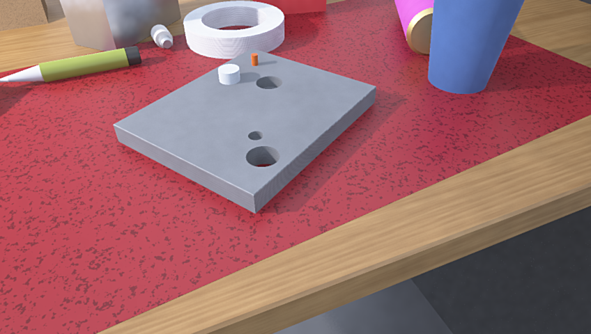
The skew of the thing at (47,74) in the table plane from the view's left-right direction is 25 degrees.
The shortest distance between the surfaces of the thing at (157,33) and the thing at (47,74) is 2.6 cm.
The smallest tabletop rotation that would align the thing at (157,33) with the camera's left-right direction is 63 degrees.
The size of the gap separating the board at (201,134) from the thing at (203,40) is 1.5 cm.
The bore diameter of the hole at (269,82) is 2.4 cm.
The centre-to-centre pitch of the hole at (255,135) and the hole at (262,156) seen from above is 2.7 cm.
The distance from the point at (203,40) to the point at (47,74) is 15.8 cm.
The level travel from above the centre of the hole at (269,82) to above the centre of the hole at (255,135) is 8.4 cm.
